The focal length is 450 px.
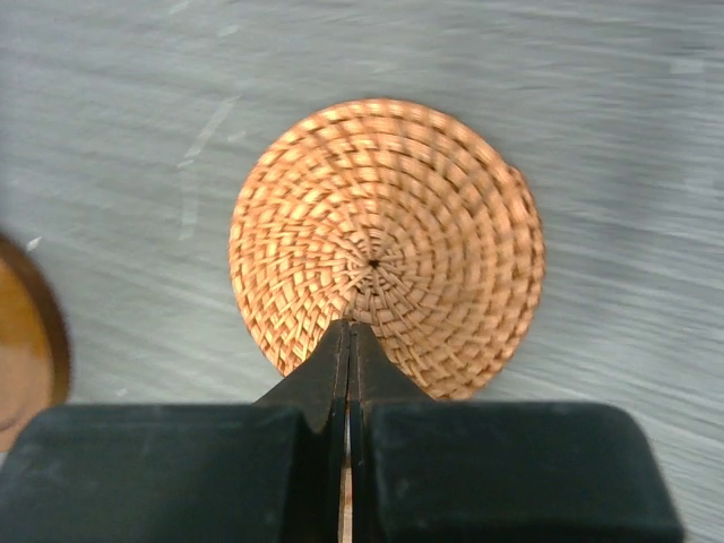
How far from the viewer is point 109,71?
0.166m

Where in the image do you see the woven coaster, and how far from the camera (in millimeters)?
(390, 243), 145 millimeters

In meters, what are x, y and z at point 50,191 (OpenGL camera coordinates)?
(-0.129, 0.036, -0.185)

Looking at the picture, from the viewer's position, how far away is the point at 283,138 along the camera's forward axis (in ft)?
0.483

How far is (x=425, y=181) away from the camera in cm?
14.0

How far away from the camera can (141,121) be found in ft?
0.546

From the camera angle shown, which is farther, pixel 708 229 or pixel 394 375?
pixel 708 229

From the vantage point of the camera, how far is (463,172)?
0.136m

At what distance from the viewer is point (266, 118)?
153 mm

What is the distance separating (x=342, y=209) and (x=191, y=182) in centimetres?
6.1

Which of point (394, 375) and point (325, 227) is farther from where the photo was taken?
point (325, 227)

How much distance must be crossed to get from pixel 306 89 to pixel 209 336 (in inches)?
3.93

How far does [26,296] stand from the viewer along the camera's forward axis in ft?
0.623

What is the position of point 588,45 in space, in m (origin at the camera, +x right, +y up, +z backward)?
(0.065, 0.064, -0.122)

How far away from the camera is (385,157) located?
5.54 inches

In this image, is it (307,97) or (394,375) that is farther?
(307,97)

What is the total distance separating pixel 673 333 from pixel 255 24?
0.538 feet

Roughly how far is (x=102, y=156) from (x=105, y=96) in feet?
0.074
